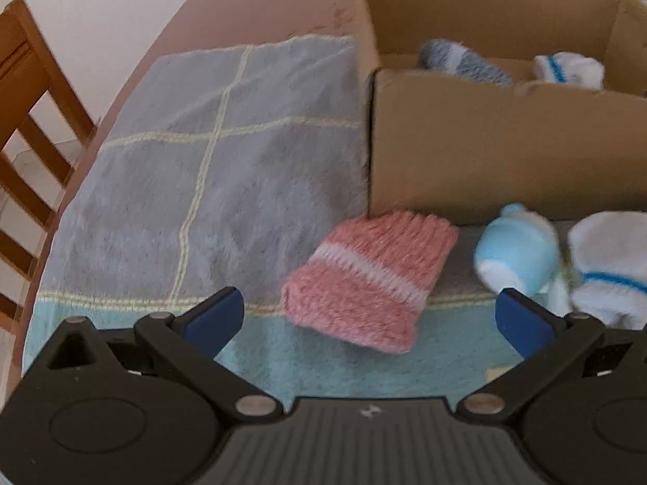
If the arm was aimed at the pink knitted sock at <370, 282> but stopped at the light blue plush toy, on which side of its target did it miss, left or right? Right
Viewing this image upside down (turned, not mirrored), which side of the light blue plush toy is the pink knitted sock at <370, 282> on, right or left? Right
